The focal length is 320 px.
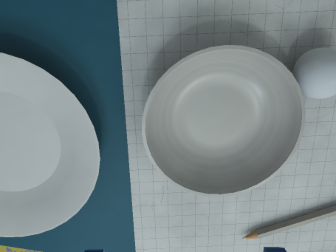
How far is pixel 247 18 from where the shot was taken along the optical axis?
27.6 centimetres

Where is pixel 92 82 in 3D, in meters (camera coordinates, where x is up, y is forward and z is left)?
(0.040, 0.290, 0.069)

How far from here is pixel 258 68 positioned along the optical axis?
27.7cm

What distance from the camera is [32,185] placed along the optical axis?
323 mm

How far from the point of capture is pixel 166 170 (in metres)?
0.298

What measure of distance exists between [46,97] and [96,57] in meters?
0.057

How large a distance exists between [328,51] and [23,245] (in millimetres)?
362

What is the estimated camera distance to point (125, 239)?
1.185 feet

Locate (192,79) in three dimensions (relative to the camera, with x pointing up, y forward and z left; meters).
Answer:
(0.042, 0.287, -0.022)

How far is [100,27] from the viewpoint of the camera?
27.2 cm

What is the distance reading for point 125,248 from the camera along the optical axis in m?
0.366

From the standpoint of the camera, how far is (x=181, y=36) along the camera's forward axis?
27.8 centimetres
